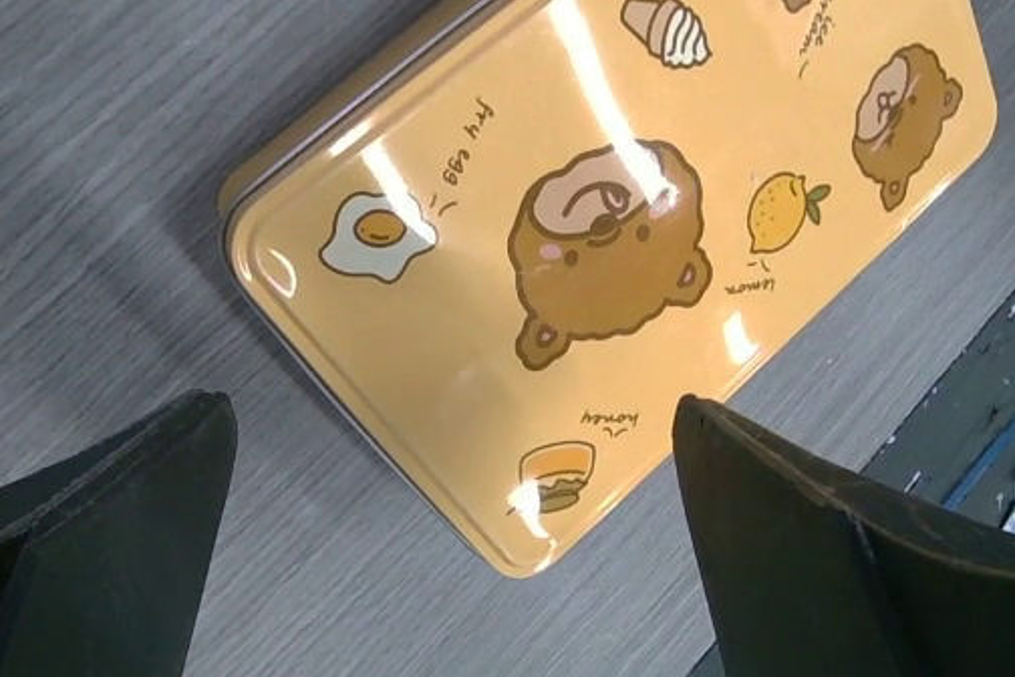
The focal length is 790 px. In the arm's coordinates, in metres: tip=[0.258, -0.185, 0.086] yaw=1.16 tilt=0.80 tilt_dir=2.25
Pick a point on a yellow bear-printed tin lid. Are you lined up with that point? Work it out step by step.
Yellow bear-printed tin lid: at (562, 224)
Going straight down, the gripper lands at: (409, 379)
Error right in the image: about 0.035 m
Error up in the image: about 0.032 m
Image right, in the arm's axes = (cos(yaw), sin(yaw)) = (cos(1.16), sin(1.16)) = (0.399, 0.917)
Image up, in the arm's axes = (-sin(yaw), cos(yaw)) = (-0.917, 0.399)
Move = error right * image right + error up * image up = 0.035 * (0.399, 0.917) + 0.032 * (-0.917, 0.399) = (-0.015, 0.045) m
New position = tip + move = (0.258, -0.185) + (-0.015, 0.045) = (0.243, -0.140) m
Length of the move = sqrt((-0.015)^2 + 0.045^2) = 0.047 m
Lined up (within 0.02 m)? 0.047 >= 0.02, so no
